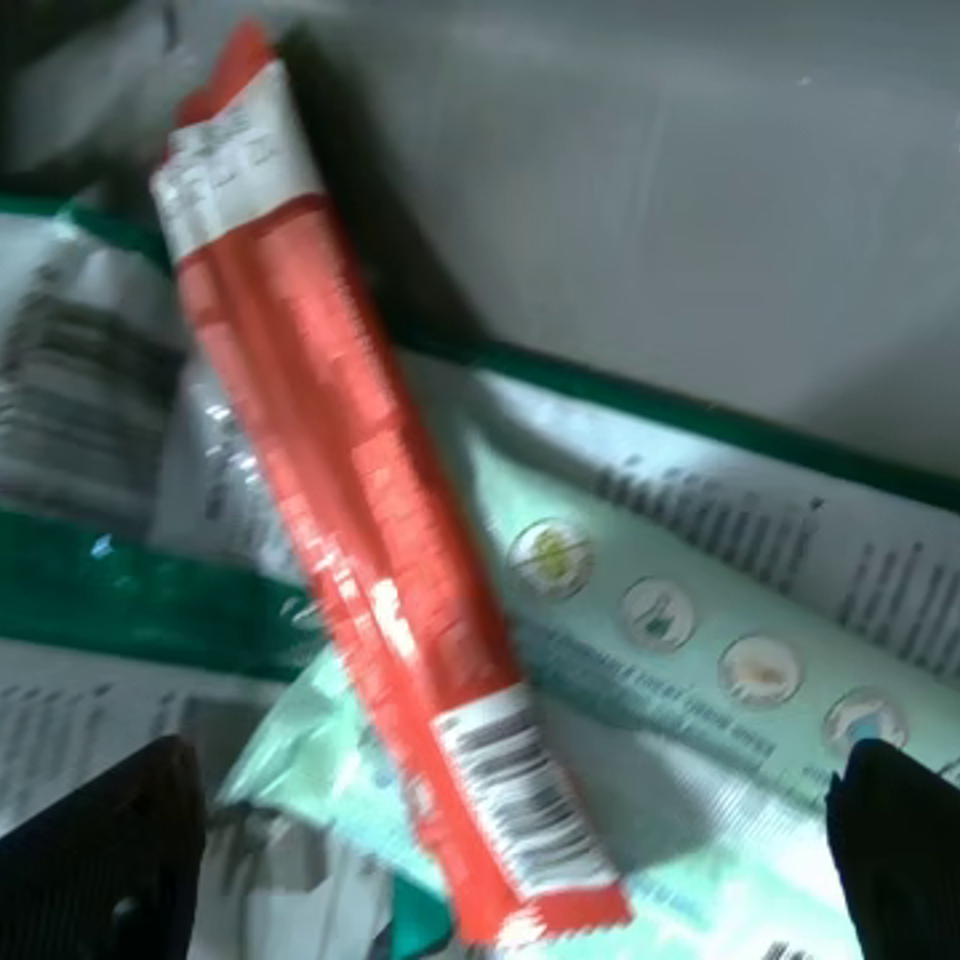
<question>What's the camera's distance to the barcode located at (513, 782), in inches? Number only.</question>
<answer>5.1</answer>
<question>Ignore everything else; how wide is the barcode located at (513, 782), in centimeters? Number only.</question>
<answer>1.4</answer>
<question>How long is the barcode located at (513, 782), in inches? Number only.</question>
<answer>1.2</answer>
